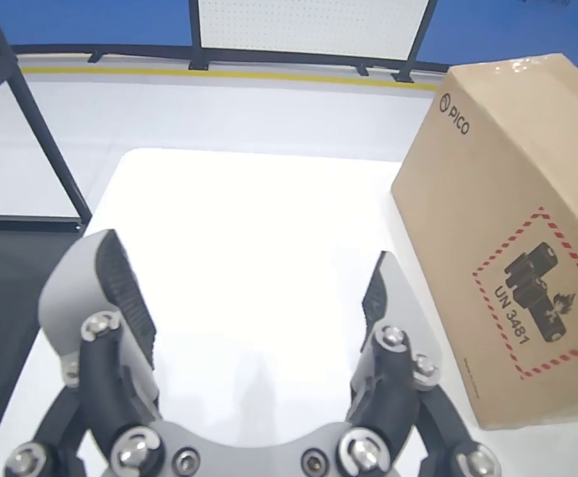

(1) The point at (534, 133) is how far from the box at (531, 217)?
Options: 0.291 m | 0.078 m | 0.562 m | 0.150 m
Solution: 0.078 m
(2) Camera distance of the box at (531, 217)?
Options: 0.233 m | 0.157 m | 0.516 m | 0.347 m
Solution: 0.233 m
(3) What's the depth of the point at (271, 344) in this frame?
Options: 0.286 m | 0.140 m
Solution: 0.286 m
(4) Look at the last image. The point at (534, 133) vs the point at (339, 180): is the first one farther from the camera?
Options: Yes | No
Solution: No
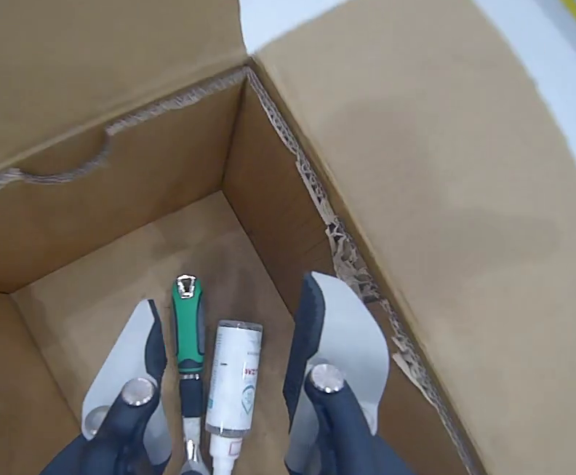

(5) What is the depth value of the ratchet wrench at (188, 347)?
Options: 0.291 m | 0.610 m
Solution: 0.291 m
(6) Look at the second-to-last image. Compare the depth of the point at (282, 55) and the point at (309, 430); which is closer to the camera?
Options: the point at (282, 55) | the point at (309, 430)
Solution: the point at (309, 430)
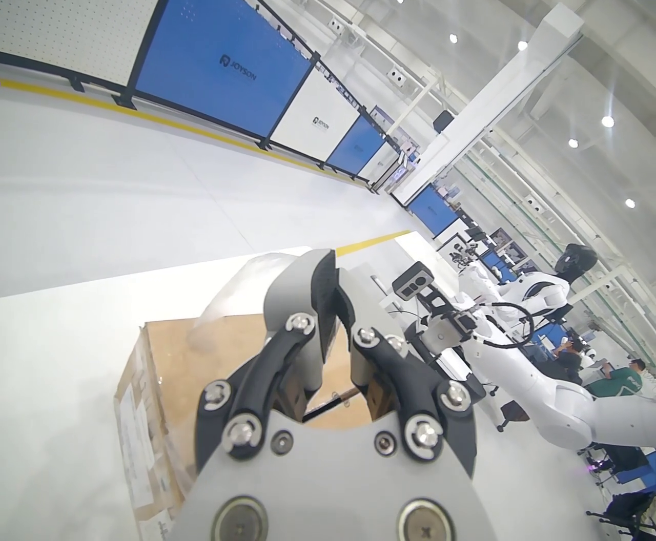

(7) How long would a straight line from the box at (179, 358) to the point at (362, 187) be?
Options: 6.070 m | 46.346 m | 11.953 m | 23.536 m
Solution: 6.070 m
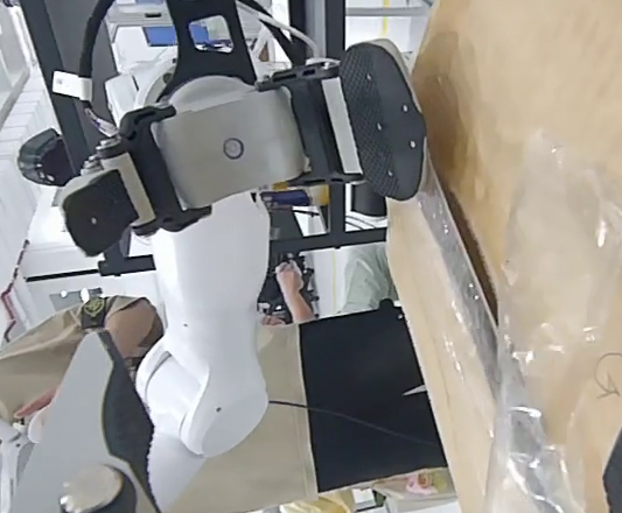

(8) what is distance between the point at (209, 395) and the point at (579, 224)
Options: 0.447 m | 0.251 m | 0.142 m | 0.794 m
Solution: 0.447 m
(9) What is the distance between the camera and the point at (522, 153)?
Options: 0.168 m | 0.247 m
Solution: 0.168 m
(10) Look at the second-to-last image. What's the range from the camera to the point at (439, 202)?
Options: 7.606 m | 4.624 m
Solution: 7.606 m
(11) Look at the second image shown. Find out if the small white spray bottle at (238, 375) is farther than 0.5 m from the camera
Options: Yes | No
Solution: No
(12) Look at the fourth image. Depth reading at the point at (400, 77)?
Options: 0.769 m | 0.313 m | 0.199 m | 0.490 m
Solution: 0.199 m
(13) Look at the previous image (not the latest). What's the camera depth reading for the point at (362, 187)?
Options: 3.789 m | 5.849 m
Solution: 5.849 m
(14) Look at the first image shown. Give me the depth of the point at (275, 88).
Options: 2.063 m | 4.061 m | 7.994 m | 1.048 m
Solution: 2.063 m
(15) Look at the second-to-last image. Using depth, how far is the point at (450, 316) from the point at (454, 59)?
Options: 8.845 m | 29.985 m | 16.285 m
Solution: 8.845 m
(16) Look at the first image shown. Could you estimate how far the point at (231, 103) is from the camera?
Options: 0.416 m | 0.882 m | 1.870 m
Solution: 1.870 m
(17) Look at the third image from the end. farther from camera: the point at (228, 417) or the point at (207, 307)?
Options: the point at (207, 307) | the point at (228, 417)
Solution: the point at (207, 307)
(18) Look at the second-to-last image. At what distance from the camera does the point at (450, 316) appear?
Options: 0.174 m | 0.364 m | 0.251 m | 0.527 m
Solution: 0.364 m
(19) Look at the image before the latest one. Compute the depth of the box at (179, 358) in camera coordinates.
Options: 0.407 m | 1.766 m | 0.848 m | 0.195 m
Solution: 0.195 m
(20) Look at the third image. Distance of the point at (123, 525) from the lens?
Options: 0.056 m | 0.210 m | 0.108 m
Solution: 0.210 m
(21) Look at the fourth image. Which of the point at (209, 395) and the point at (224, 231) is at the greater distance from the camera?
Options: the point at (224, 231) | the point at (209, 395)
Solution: the point at (209, 395)
